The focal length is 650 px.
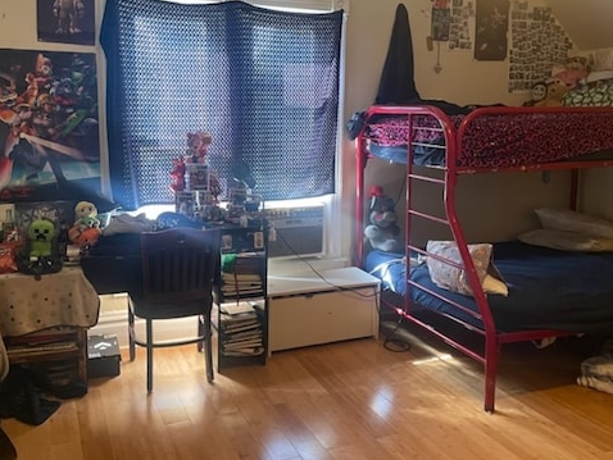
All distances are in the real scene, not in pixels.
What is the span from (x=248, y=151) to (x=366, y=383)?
1514mm

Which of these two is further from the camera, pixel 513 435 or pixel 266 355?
pixel 266 355

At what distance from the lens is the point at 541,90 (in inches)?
186

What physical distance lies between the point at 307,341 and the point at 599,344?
67.7 inches

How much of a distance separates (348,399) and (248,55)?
2.02m

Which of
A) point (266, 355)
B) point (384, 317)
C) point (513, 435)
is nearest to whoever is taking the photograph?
point (513, 435)

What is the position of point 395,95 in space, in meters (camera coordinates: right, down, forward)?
(0.58, -0.88, 4.24)

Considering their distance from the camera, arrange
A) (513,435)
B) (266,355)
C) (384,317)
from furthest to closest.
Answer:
(384,317) → (266,355) → (513,435)

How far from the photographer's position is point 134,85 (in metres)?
3.59

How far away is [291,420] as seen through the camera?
305cm

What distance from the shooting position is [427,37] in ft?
14.2

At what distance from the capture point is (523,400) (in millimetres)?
3305

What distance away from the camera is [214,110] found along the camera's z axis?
12.5ft

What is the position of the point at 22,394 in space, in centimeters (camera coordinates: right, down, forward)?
(-135, 78, 309)

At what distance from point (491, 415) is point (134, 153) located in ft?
7.64

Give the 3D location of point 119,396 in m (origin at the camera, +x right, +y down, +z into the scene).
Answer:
(-0.93, 0.83, 3.26)

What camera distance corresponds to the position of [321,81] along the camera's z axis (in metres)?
4.08

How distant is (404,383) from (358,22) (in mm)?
2250

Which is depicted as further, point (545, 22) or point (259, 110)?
point (545, 22)

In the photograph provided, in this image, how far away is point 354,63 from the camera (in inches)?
165

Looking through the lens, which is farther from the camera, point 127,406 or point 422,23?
point 422,23

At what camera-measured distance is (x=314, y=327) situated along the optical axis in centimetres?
386

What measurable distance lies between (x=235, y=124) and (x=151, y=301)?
1223 millimetres
